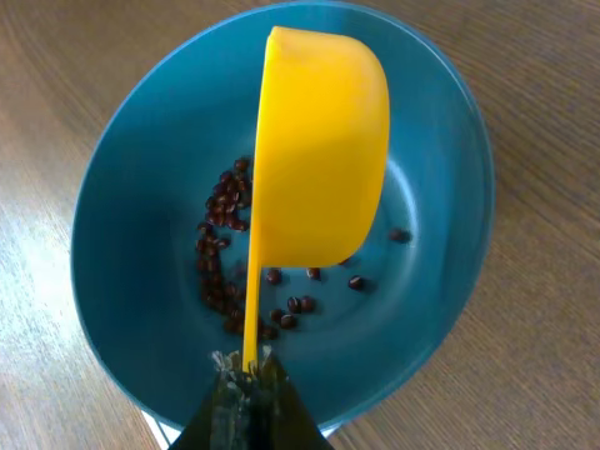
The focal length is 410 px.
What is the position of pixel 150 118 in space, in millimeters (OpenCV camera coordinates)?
(-74, -53, 195)

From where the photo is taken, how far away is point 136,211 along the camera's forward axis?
0.201 meters

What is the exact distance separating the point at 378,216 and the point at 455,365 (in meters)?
0.082

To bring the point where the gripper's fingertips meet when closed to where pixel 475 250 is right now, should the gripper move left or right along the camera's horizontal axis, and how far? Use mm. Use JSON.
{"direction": "right", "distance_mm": 60}

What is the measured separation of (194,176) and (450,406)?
17.5cm

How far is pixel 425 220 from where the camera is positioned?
0.178m

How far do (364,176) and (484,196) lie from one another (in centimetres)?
4.2

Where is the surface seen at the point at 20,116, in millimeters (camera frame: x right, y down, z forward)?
(-287, -111, 387)

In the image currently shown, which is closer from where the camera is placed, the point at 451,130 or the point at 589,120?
the point at 451,130

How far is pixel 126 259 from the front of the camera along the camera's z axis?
19.1 cm

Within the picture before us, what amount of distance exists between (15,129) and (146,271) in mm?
306

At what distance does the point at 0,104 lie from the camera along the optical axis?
407mm

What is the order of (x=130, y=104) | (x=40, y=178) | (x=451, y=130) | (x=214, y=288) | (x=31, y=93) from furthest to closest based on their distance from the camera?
(x=31, y=93) → (x=40, y=178) → (x=214, y=288) → (x=130, y=104) → (x=451, y=130)

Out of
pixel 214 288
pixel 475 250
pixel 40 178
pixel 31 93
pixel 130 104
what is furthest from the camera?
pixel 31 93

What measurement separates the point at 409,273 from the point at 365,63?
4.03 inches

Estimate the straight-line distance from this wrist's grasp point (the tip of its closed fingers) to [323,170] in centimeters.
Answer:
5.1

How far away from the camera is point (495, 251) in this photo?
214 mm

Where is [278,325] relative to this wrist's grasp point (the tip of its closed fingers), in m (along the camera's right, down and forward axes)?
(-0.001, 0.014, 0.101)

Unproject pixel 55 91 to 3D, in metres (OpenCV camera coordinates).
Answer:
(-0.242, -0.132, 0.377)

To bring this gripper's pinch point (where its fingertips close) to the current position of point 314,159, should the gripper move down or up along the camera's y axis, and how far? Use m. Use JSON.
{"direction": "up", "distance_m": 0.051}

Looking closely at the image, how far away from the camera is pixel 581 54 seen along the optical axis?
0.229 meters

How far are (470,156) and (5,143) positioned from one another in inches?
17.23

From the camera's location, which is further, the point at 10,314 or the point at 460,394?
the point at 10,314

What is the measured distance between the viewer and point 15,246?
334mm

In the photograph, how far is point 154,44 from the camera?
0.347m

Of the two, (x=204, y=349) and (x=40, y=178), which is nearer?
(x=204, y=349)

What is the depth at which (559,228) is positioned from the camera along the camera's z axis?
0.209 m
